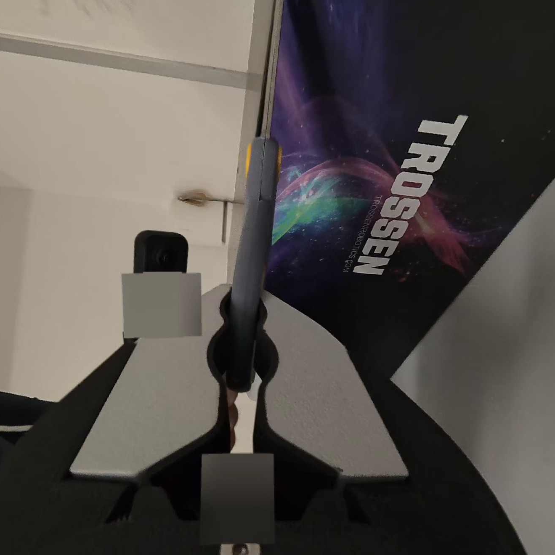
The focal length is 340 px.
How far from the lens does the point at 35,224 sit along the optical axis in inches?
67.35

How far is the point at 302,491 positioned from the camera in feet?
0.21

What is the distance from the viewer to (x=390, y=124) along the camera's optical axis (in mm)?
234

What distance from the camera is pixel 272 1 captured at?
0.20 meters

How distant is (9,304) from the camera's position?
1645mm

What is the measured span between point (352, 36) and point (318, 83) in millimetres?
26

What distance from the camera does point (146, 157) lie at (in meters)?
1.32

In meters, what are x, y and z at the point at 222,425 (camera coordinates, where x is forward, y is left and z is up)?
(0.070, 0.012, -0.033)

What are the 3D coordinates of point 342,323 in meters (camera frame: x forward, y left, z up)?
(0.366, -0.068, -0.052)

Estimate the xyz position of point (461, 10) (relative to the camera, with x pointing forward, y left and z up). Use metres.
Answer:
(0.197, -0.091, 0.132)

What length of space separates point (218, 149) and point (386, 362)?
103.9 centimetres

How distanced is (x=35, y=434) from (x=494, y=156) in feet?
0.97

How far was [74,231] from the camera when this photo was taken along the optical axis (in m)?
1.74

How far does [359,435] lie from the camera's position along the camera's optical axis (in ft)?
0.23

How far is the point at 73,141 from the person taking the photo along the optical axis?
48.42 inches
